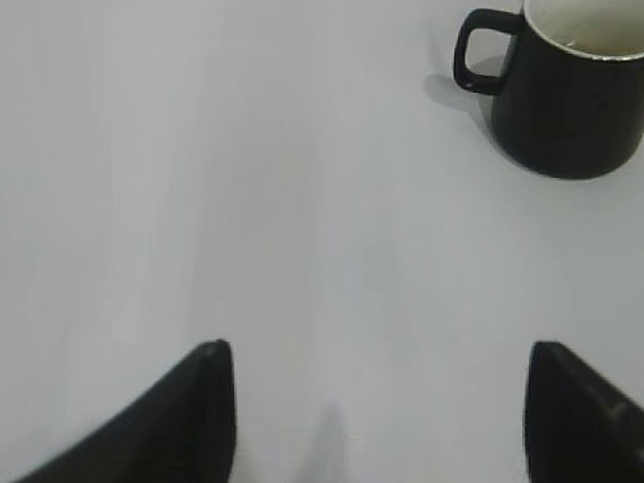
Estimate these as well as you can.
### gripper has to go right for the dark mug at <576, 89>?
yes

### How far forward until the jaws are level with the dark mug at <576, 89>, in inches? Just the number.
8.8

